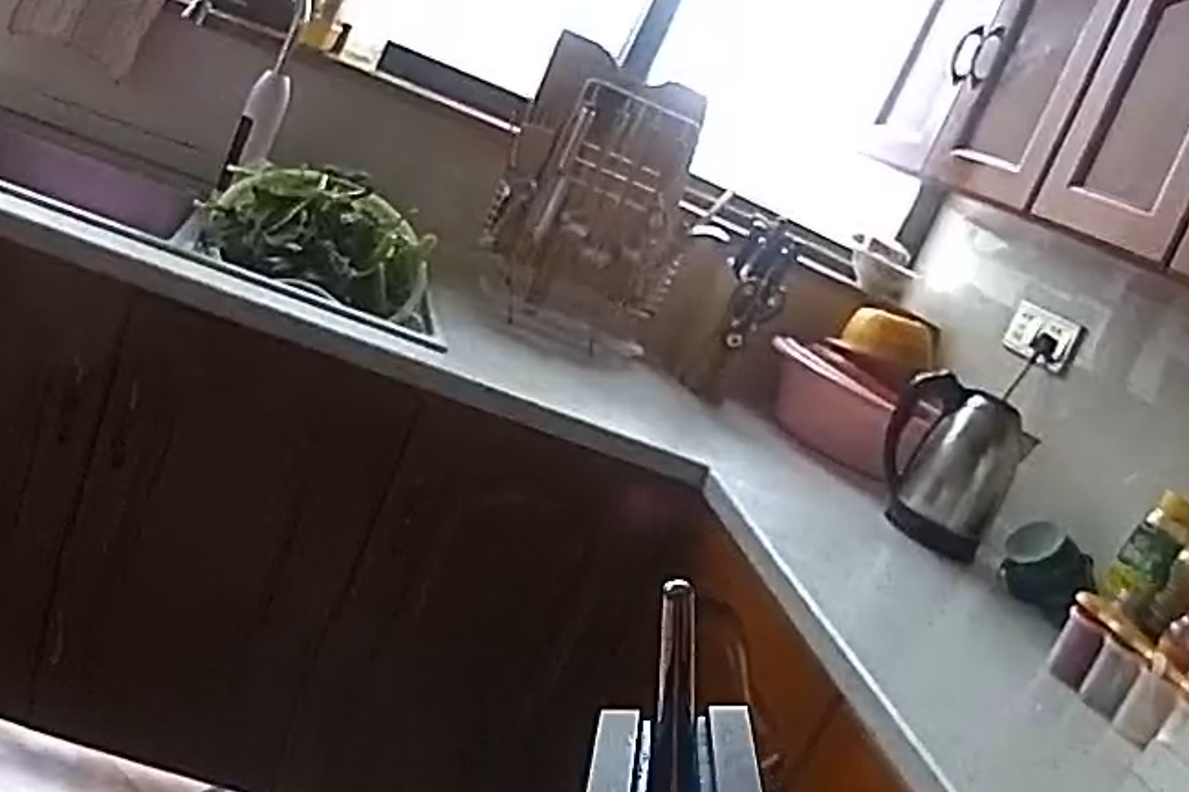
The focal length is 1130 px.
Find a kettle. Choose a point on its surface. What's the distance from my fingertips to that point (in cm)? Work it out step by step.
Where the fingertips would meet: pixel (657, 748), depth ≈ 13.1 cm
Kettle: pixel (964, 462), depth ≈ 154.4 cm
Ahead = object depth - fingertip depth = 154.4 - 13.1 = 141.3 cm
Right of the fingertips ≈ 42.6 cm
Down from the fingertips ≈ -2.2 cm
Distance = √(ahead² + right² + down²) = √(141.3² + 42.6² + (-2.2)²) = 147.6 cm
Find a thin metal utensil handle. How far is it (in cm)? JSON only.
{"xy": [669, 759], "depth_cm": 12.2}
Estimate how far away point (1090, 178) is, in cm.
135.1
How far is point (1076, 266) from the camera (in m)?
1.763
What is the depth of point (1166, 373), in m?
1.504
